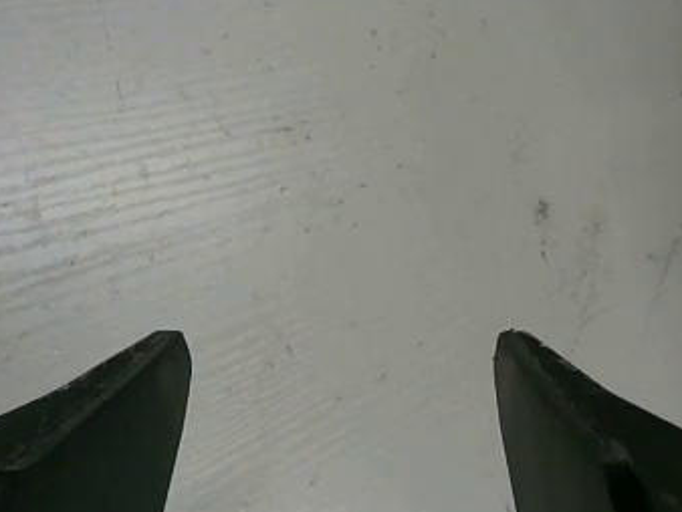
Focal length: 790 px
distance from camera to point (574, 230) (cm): 32.3
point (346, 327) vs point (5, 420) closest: point (5, 420)
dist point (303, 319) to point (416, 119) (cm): 9.0
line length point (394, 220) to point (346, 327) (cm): 4.3
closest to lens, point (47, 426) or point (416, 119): point (47, 426)
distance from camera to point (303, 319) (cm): 24.7
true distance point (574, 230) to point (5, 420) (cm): 26.5
